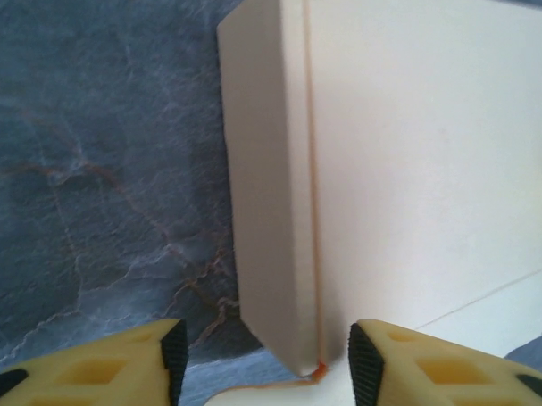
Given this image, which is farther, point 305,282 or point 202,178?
point 202,178

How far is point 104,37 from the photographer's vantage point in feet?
0.317

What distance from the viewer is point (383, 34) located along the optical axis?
0.091 metres

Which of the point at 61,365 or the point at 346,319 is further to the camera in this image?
the point at 346,319

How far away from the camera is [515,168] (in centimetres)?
13.4

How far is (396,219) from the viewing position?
10.4 centimetres

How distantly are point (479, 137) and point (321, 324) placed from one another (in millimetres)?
83

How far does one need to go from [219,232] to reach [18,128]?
64 millimetres

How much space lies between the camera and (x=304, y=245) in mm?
88

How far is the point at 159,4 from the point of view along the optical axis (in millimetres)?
103

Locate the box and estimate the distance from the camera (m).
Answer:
(412, 169), 0.104 m

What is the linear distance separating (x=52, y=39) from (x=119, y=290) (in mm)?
73

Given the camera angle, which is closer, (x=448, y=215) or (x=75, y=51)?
(x=75, y=51)

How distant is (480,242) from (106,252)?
0.129 meters

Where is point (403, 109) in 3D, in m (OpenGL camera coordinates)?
(0.037, 0.026, -0.099)

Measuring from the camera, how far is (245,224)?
4.42 inches

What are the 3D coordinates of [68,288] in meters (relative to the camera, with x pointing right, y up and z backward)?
(-0.059, -0.025, -0.100)

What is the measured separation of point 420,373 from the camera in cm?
6.4
